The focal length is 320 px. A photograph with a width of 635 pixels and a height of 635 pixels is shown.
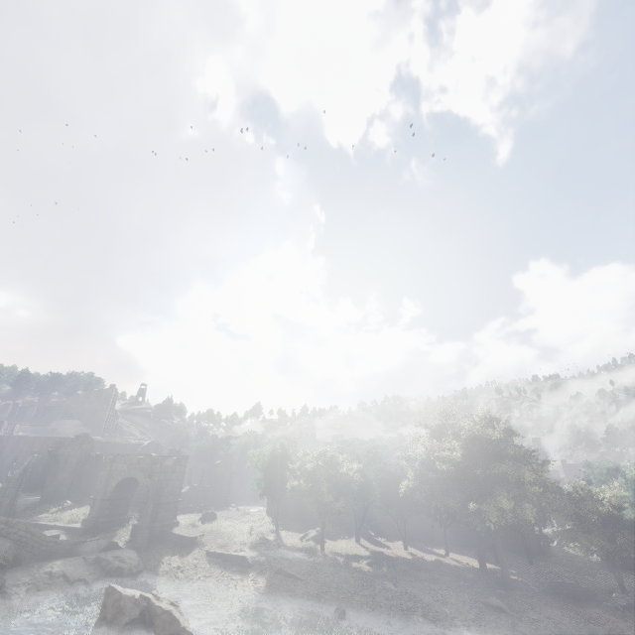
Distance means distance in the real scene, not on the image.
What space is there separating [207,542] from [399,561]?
16.1 metres

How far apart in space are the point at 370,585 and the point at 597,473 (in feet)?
85.1

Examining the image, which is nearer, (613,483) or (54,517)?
(613,483)

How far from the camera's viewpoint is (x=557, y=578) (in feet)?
83.7

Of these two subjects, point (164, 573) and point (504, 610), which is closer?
point (504, 610)

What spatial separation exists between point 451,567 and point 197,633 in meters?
18.8

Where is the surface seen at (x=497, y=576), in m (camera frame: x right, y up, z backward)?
(13.91, -20.05, -24.53)

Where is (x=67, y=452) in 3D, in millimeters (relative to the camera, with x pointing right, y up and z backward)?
(-29276, -15889, -37250)

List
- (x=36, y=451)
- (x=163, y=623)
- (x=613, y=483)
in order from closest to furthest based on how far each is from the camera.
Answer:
(x=163, y=623), (x=613, y=483), (x=36, y=451)

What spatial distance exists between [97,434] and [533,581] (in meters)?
89.3

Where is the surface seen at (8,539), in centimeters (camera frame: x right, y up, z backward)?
(-1760, -1263, -1808)

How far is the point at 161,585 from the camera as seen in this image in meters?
20.8

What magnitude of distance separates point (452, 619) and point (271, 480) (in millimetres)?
18942

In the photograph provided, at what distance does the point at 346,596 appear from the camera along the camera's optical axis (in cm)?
2039

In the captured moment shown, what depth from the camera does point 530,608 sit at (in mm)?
20391

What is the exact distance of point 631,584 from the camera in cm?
2584

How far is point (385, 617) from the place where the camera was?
61.1 feet

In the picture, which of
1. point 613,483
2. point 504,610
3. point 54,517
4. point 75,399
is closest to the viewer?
point 504,610

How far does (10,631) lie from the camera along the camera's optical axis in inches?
634

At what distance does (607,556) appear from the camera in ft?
78.3

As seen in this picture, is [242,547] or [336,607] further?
[242,547]

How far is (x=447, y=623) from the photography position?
18.3 metres

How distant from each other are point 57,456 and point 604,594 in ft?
168
